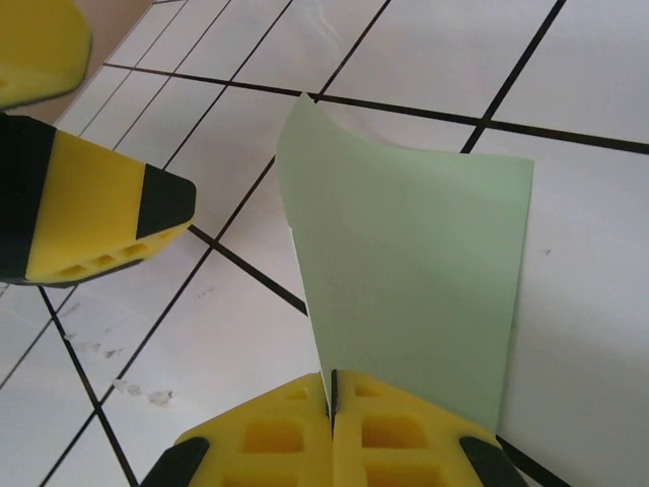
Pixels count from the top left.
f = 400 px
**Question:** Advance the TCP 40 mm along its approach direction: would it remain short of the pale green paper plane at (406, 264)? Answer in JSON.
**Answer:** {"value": true}

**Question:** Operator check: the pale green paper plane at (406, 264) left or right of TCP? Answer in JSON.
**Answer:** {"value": "right"}

